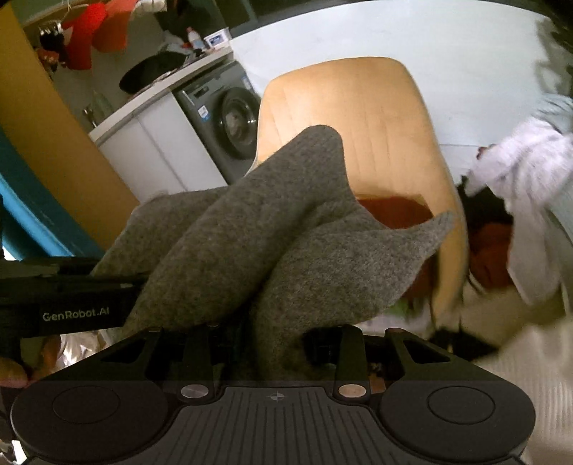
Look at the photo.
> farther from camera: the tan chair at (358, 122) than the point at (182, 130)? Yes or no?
no
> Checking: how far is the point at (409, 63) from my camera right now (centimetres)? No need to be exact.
It's 107 centimetres away.
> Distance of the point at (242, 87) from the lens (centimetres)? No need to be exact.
157 centimetres or so.
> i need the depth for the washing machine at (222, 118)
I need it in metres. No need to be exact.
The depth is 1.45 metres.
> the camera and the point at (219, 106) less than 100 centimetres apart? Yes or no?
no
